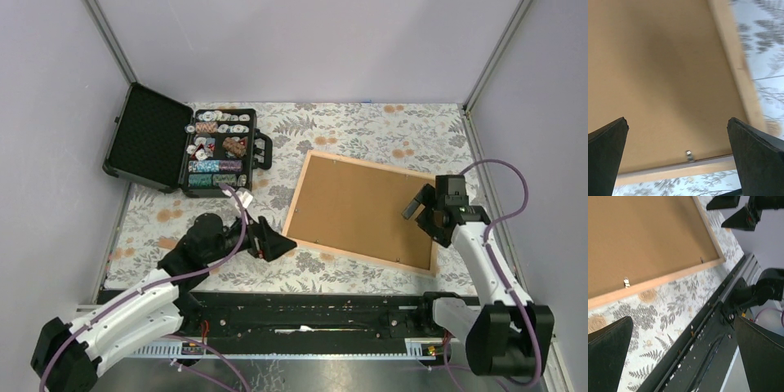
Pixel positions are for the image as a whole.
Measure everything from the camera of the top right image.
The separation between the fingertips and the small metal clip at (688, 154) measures 119mm.
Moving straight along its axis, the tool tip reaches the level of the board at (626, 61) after 96mm.
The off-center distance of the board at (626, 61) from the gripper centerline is 64mm to the left.
